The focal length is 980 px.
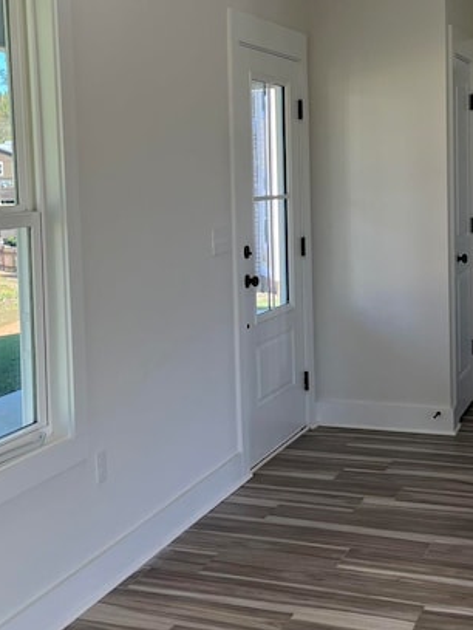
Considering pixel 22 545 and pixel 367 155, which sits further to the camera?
pixel 367 155

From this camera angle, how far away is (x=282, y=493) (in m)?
4.48

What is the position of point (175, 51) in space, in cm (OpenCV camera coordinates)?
(-24, -105, 384)

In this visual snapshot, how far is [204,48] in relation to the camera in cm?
411

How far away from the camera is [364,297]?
5506mm

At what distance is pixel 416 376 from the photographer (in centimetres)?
545

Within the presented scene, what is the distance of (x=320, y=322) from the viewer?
560 centimetres

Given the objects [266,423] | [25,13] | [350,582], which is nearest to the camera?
[25,13]

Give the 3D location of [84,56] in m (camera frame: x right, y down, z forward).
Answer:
(-0.51, -0.86, 3.21)

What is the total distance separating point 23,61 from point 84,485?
141 centimetres

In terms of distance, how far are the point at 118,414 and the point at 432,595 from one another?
1.24m

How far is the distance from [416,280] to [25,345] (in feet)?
9.30

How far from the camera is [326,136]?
546cm

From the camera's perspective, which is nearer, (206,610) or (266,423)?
(206,610)

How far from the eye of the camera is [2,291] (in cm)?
294

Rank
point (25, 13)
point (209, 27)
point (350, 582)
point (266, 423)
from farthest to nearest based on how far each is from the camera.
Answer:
1. point (266, 423)
2. point (209, 27)
3. point (350, 582)
4. point (25, 13)

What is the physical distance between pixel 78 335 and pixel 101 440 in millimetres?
423

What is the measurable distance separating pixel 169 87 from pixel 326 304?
6.96 feet

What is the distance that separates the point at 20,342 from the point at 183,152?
1243mm

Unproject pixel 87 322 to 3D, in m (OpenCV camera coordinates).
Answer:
(-0.50, 0.02, 3.28)

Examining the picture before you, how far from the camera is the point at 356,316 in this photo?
218 inches

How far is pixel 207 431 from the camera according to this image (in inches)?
168
